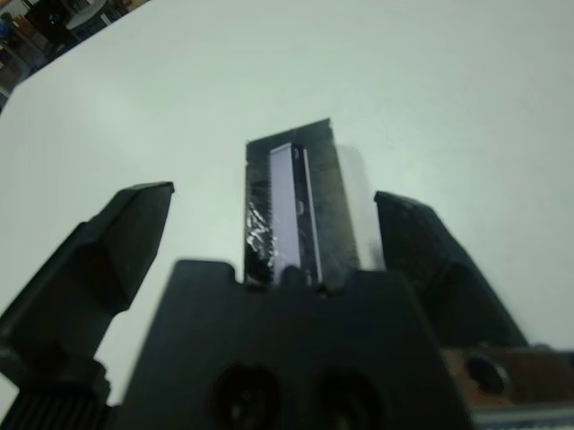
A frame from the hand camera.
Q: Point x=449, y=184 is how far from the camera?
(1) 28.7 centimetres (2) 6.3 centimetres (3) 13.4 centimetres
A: (3) 13.4 centimetres
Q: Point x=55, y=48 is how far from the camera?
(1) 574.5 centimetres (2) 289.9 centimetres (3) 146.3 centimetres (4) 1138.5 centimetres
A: (2) 289.9 centimetres
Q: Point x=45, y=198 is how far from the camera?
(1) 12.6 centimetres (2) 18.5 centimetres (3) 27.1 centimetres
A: (3) 27.1 centimetres
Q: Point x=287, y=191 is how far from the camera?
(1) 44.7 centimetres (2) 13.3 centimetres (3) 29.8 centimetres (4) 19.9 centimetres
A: (2) 13.3 centimetres
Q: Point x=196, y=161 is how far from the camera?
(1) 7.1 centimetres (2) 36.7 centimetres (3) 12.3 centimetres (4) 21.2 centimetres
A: (4) 21.2 centimetres
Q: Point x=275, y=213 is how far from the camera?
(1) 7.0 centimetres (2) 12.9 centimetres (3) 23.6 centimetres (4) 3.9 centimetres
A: (2) 12.9 centimetres
